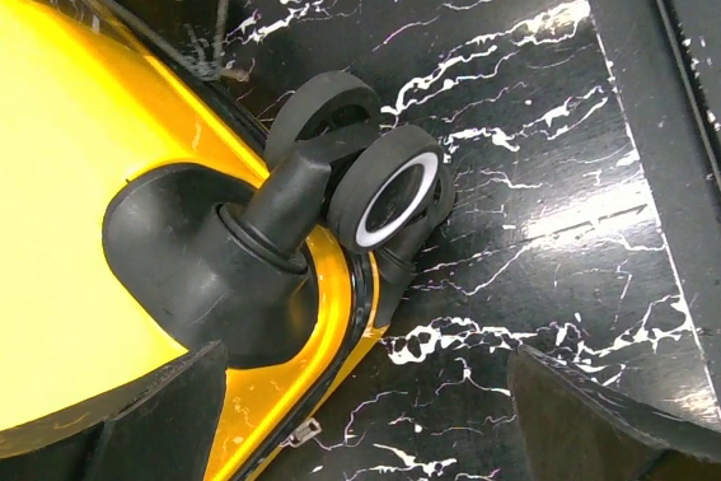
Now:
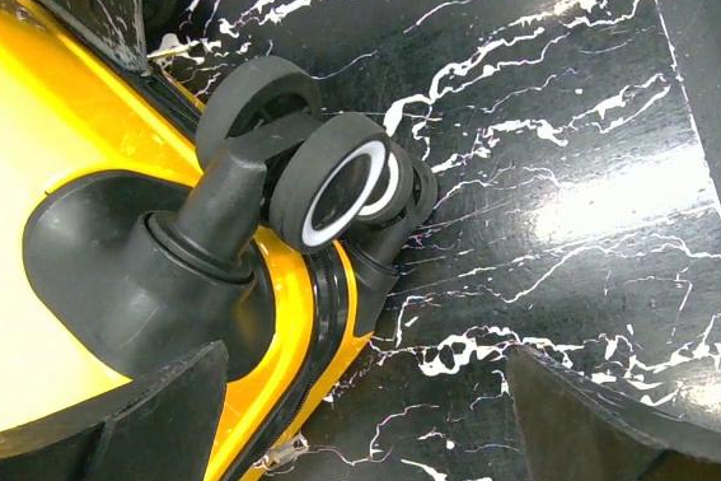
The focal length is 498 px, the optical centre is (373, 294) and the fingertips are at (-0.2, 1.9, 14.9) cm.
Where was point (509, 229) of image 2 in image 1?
[468, 228]
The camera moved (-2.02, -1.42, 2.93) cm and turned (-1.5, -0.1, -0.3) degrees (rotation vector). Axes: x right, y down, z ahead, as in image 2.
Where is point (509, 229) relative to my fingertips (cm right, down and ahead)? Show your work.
Match in image 1: (468, 228)
Lens distortion: small
Corrected for the turn = (468, 228) rotated by (1.5, 0.1, 0.3) degrees = (470, 215)
Parallax in x = 470 − 509 = -39 px
Pixels from centre = 470 − 373 = 97 px
Depth = (focal length × move right − pixels from centre × move ahead) ÷ parallax = (498 × (-2.02) − 97 × 2.93) ÷ (-39) = (-1005.96 − 284.21) ÷ (-39) = -1290.17 ÷ (-39) = 33.1 cm
Right of the camera = (x − centre x) × depth ÷ focal length = (509 − 373) × 33.1 ÷ 498 = 9.0 cm
Down from the camera = (y − centre y) × depth ÷ focal length = (229 − 294) × 33.1 ÷ 498 = -4.3 cm
Offset = (right, down, depth) − fingertips = (9.0, -4.3, 33.1) − (-0.2, 1.9, 14.9) = (9.2, -6.2, 18.2) cm
Would the fingertips close on that exact spot? no
